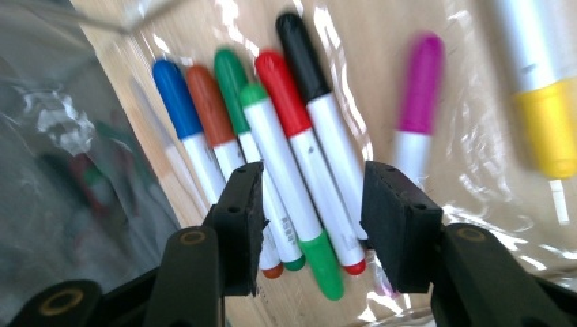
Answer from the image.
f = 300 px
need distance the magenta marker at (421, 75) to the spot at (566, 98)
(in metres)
Roughly 0.062 metres
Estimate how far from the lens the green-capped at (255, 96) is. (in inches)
Roughly 6.0 inches
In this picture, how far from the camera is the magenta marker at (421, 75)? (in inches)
Roughly 5.6 inches
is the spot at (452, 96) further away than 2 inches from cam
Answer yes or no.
Yes
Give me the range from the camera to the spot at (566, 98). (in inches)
Roughly 5.2 inches
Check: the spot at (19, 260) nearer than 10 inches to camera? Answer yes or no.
Yes
